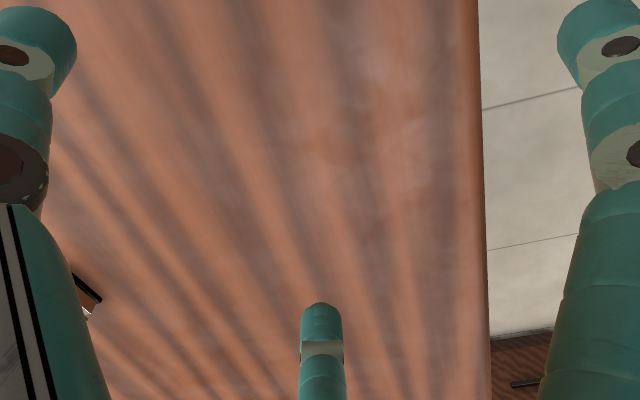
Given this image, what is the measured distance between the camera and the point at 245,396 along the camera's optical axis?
496 millimetres

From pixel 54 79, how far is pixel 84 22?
155mm

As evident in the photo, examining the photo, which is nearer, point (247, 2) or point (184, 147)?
point (247, 2)

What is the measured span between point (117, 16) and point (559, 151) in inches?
54.78

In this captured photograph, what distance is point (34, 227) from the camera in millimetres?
63

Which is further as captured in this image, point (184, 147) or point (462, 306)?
point (462, 306)

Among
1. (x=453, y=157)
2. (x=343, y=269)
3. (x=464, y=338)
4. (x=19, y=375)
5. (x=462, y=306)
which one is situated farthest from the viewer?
(x=464, y=338)

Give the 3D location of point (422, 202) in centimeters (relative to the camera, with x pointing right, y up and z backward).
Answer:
(7.5, -0.2, -30.6)

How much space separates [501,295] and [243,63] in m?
1.813

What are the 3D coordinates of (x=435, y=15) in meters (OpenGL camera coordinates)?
(0.062, 0.098, -0.222)

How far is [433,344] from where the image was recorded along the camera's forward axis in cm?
43.0

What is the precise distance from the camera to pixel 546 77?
3.786 ft

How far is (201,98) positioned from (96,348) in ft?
1.035

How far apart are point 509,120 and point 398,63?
113.7 cm

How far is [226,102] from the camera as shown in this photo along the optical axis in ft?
0.828

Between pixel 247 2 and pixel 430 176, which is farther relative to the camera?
pixel 430 176

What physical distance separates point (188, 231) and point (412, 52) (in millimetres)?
206

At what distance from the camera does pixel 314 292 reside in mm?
372

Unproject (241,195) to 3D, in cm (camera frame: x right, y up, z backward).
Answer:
(-5.6, 0.3, -29.9)

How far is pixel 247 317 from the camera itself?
1.293 ft

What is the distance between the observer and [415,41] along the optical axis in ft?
0.757

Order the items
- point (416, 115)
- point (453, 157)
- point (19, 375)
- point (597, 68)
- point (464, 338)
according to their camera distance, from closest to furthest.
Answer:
point (19, 375), point (597, 68), point (416, 115), point (453, 157), point (464, 338)

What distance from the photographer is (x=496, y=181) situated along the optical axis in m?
1.385
